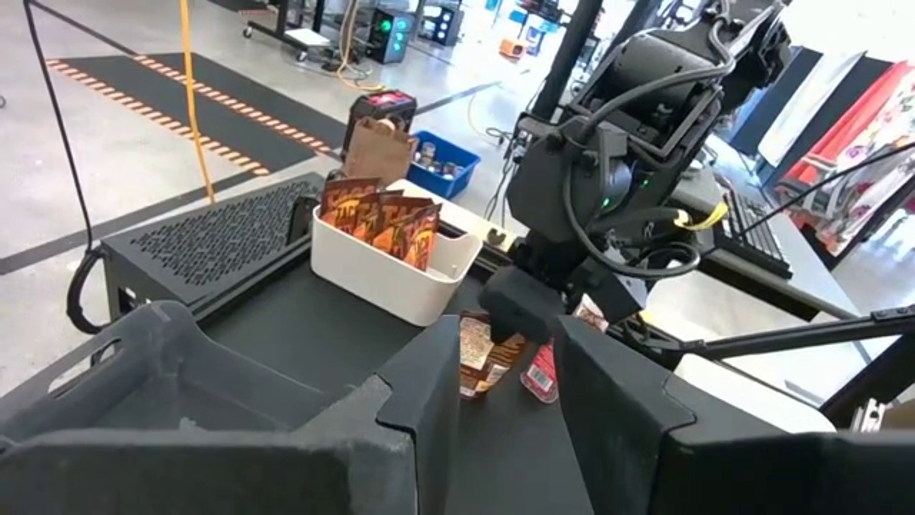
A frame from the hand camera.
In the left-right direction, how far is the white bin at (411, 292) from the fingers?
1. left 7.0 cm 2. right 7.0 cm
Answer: 1
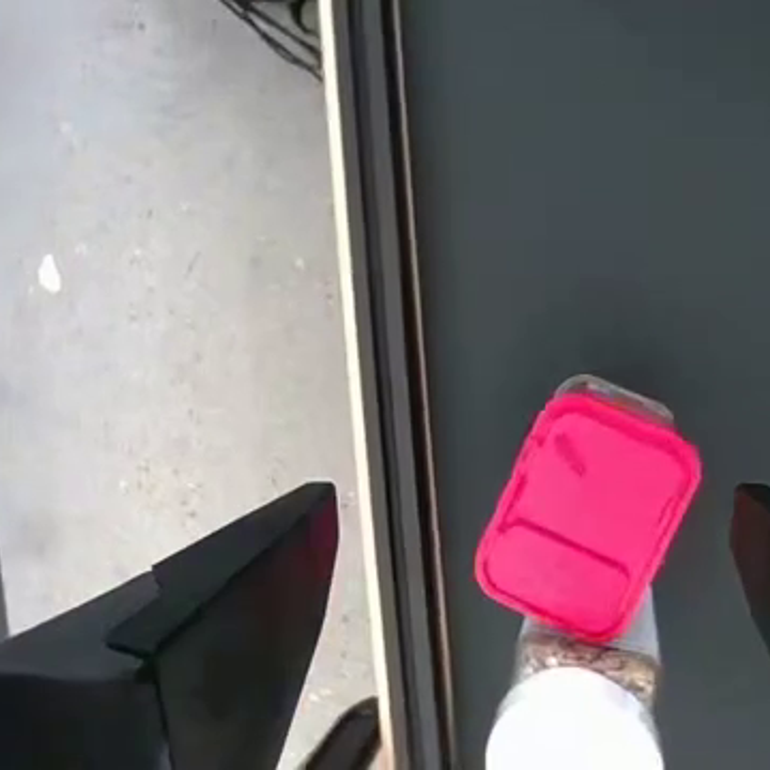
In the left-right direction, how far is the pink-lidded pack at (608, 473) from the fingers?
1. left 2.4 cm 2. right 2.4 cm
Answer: 2
